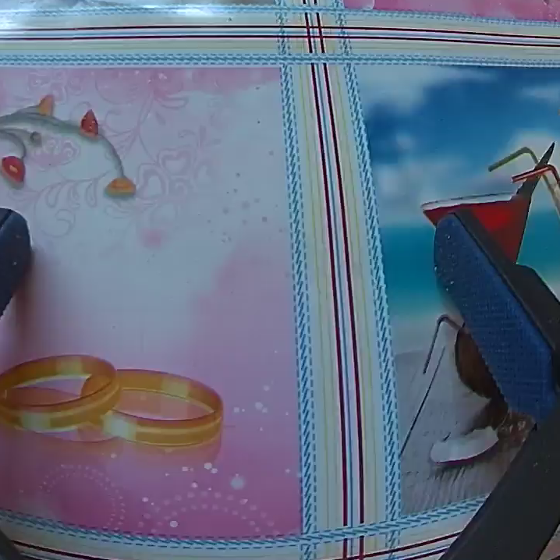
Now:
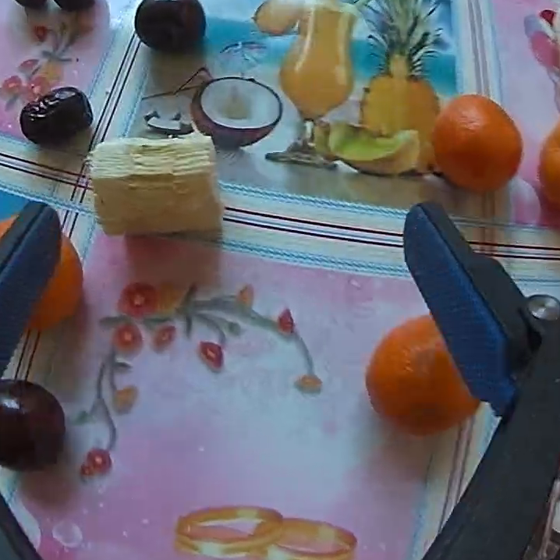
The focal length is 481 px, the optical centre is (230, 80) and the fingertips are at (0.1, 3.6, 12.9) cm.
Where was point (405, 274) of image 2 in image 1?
[218, 62]
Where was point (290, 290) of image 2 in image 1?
[93, 92]
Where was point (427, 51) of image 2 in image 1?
out of view
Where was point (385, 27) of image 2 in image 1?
out of view
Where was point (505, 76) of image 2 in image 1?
out of view
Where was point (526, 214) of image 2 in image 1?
[357, 1]
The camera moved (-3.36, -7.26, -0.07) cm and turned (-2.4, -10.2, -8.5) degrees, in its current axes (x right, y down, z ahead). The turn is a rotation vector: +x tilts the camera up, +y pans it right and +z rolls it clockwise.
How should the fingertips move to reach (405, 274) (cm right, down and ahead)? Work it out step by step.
Match in image 1: (218, 62)
Lens distortion: too large to triangulate
Depth ~ 14.0 cm
Right of the camera ~ 5.7 cm
Down from the camera ~ 6.3 cm
Offset = (right, down, depth) - fingertips = (5.7, 6.3, 14.0) - (0.1, 3.6, 12.9) = (5.6, 2.7, 1.1) cm
Between the fingers? no
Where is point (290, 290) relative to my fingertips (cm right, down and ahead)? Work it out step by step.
Match in image 1: (93, 92)
Lens distortion: significant, but it mostly cancels in the depth
With the camera's turn undone = (93, 92) rotated by (2.4, 10.2, 8.5) degrees = (183, 58)
Parallax in y = 58 - 290 = -232 px
Pixels from centre = 58 - 80 = -22 px
Depth = (focal length * move down - pixels from centre * move ahead) / parallax = (481 * (-7.26) - (-22) * (-0.07)) / (-232) = (-3492.06 - 1.54) / (-232) = -3493.6 / (-232) = 15.1 cm
Right of the camera ~ 2.0 cm
Down from the camera ~ 7.1 cm
Offset = (right, down, depth) - fingertips = (2.0, 7.1, 15.1) - (0.1, 3.6, 12.9) = (1.9, 3.5, 2.2) cm
Between the fingers? no
